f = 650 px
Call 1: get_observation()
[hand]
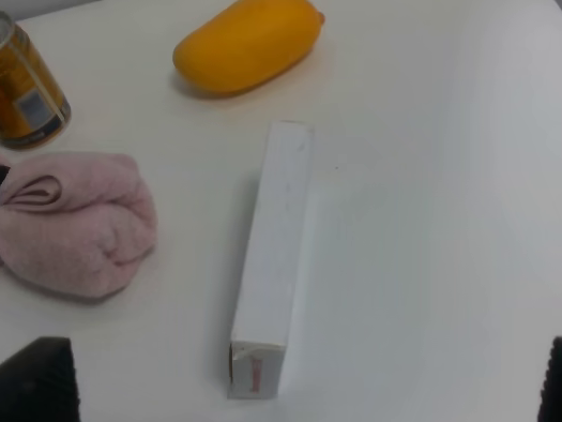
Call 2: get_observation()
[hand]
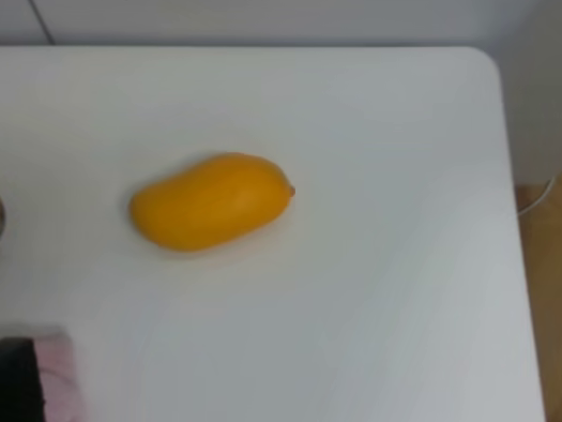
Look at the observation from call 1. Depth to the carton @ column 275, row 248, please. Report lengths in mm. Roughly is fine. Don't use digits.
Three hundred sixty millimetres

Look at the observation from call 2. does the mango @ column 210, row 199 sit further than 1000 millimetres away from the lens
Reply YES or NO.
NO

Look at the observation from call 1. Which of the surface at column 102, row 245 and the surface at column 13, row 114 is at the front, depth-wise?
The surface at column 102, row 245

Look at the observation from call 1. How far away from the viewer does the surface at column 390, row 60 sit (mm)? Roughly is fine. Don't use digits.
Five hundred fifty-one millimetres

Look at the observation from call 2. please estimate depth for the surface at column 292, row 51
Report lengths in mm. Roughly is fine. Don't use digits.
Five hundred eighty-eight millimetres

